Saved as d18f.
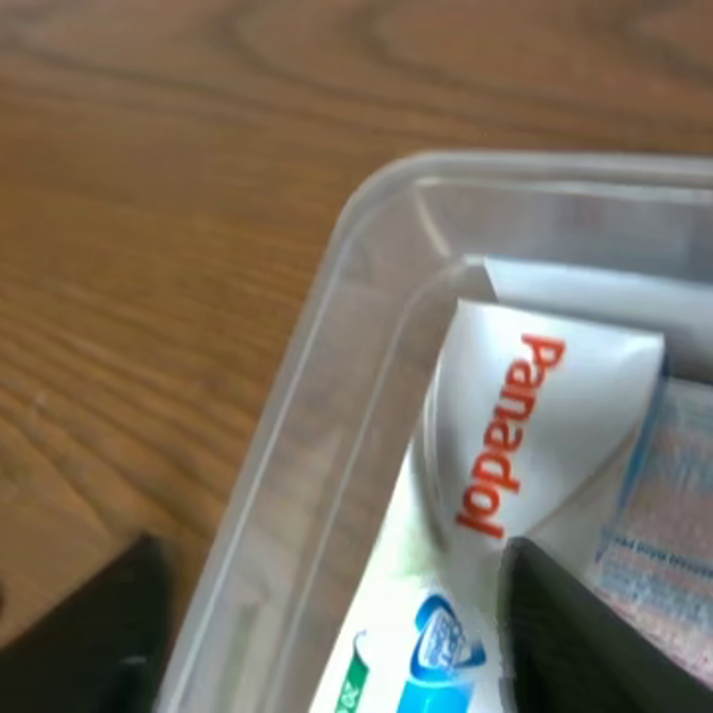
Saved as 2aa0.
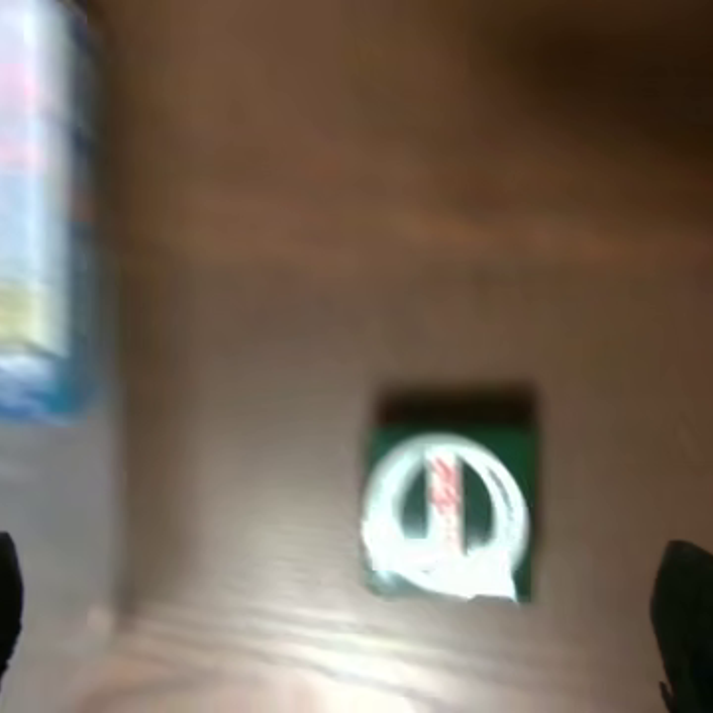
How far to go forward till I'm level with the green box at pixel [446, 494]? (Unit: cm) 11.9cm in the pointing direction.
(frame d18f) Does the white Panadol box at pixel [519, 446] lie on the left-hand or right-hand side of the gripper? Right!
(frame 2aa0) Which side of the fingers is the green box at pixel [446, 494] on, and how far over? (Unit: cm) That's 4.0cm to the right.
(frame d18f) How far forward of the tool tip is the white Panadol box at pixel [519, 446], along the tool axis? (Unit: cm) About 4.8cm.
